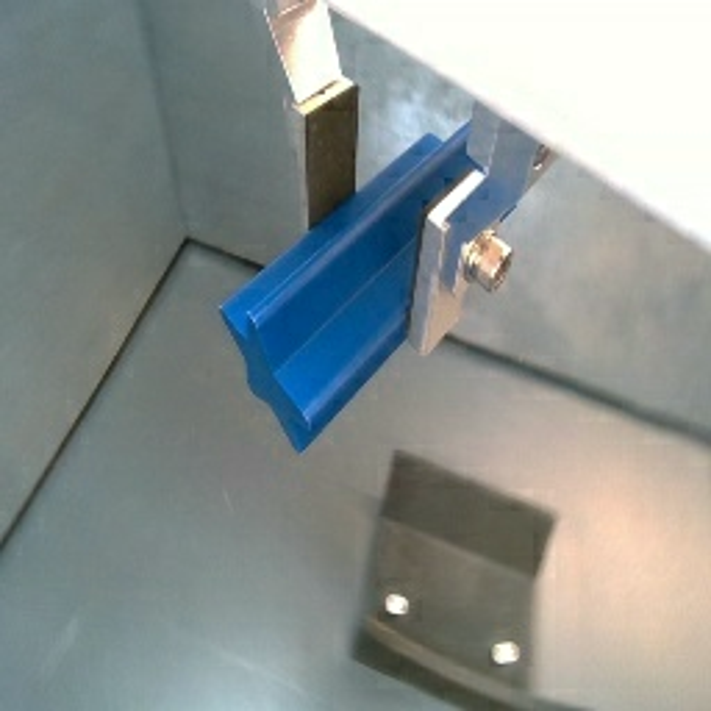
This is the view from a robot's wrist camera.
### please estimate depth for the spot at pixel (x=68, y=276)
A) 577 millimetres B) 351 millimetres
B

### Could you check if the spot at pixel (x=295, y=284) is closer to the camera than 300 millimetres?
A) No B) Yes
B

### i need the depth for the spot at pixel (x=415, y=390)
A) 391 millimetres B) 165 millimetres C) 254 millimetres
A

